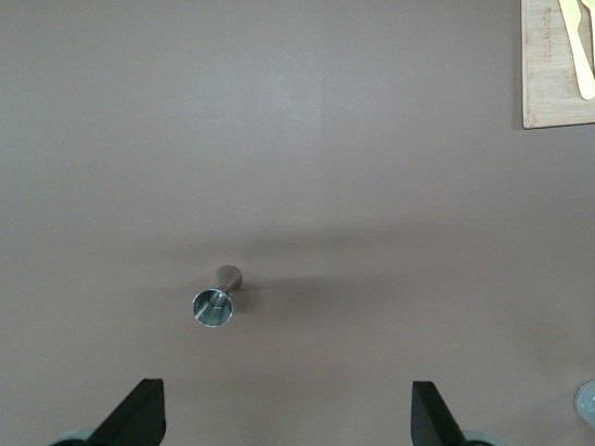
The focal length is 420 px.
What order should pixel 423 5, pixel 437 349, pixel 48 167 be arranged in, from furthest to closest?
1. pixel 437 349
2. pixel 48 167
3. pixel 423 5

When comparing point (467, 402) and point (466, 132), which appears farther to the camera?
point (467, 402)

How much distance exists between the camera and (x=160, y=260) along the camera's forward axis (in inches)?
23.96

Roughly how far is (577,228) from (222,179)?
52.5 cm

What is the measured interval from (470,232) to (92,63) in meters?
0.568

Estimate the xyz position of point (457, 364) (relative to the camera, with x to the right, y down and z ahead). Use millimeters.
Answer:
(252, 222, 642)

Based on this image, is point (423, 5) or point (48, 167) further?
point (48, 167)

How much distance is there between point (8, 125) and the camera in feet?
1.879

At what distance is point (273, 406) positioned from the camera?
65.2 cm

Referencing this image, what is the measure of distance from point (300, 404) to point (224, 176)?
36.9cm

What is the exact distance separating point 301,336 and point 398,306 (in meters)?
0.152

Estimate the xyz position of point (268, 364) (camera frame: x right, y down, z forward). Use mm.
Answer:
(-44, 216, 639)

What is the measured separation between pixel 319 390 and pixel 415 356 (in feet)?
0.521

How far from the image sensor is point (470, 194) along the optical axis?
593mm

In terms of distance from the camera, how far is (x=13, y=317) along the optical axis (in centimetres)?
62.2

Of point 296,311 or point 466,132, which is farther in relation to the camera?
point 296,311

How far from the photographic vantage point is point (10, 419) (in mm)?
651

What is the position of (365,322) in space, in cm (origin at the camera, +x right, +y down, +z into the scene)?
(10.3, 15.0, 62.8)

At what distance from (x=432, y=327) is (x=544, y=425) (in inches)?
10.56

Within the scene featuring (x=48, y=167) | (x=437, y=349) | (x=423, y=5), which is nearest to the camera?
(x=423, y=5)

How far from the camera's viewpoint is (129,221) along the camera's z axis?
598 millimetres

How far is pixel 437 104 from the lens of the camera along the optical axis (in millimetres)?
570

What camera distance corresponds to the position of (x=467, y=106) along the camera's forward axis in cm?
57.0
